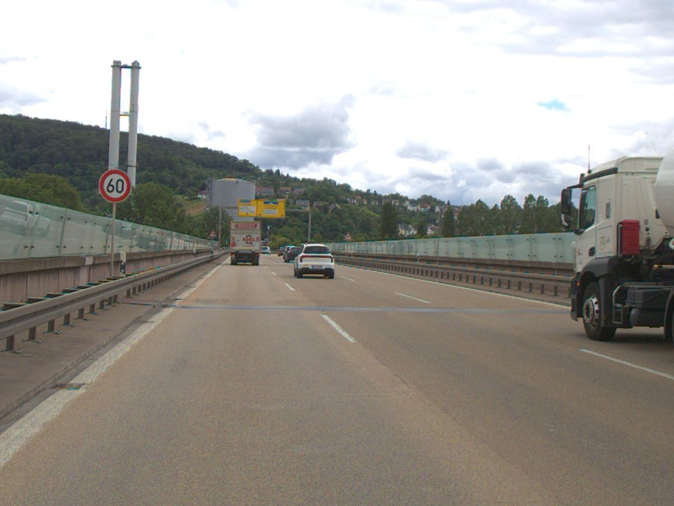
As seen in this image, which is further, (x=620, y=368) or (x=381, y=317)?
(x=381, y=317)

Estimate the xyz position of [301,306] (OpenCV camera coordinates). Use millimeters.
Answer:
(-932, 1333, 24137)

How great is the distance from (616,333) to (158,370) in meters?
8.16

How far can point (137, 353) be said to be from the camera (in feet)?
43.1

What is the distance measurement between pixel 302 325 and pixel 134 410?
963 cm

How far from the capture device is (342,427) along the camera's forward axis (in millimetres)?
8183

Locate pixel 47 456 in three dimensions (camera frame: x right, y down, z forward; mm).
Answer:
(-2098, 1411, 6599)

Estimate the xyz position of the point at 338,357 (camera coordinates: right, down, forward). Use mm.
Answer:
(10, 1419, 13201)

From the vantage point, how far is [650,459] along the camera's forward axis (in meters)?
7.17

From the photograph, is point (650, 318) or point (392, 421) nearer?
point (392, 421)

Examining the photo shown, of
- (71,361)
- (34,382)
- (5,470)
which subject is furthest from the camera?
(71,361)

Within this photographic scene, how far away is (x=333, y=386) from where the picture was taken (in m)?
10.5

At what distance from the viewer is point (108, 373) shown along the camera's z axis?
11071 millimetres

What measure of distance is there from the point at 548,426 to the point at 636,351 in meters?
7.09

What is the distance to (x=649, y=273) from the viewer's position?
1470 cm

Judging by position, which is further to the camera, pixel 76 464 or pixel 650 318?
pixel 650 318

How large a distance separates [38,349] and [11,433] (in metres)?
5.14

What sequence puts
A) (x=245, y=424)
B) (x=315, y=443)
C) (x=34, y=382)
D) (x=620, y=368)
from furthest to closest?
(x=620, y=368)
(x=34, y=382)
(x=245, y=424)
(x=315, y=443)

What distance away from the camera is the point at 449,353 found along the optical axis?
14.0 metres

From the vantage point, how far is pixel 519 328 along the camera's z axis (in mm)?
18638

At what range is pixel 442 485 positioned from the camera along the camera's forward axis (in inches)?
246

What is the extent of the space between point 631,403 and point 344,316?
450 inches

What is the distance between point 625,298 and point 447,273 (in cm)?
3129
